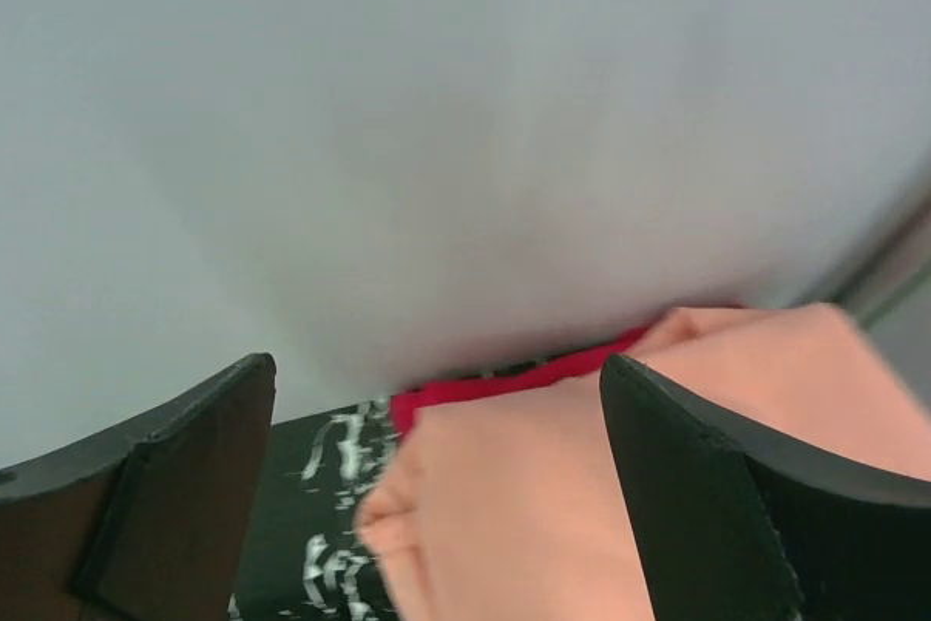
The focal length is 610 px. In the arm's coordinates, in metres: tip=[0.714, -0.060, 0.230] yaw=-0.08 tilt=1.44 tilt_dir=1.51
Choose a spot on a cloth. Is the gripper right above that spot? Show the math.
Cloth: at (493, 522)
Where the gripper would land: (474, 513)
Error right in the picture ≈ 0.008 m
Error up in the picture ≈ -0.004 m
Picture right, in the arm's axes = (cos(yaw), sin(yaw)) = (cos(-0.08), sin(-0.08)) = (0.997, -0.080)
Picture up, in the arm's axes = (-sin(yaw), cos(yaw)) = (0.080, 0.997)
Move = error right × picture right + error up × picture up = 0.008 × (0.997, -0.080) + (-0.004) × (0.080, 0.997) = (0.008, -0.005) m
Goal = tip + move = (0.714, -0.060) + (0.008, -0.005) = (0.722, -0.065) m
Distance to move = √(0.008² + (-0.005)²) = 0.009 m
Lined up (within 0.02 m)? 0.009 < 0.02, so yes
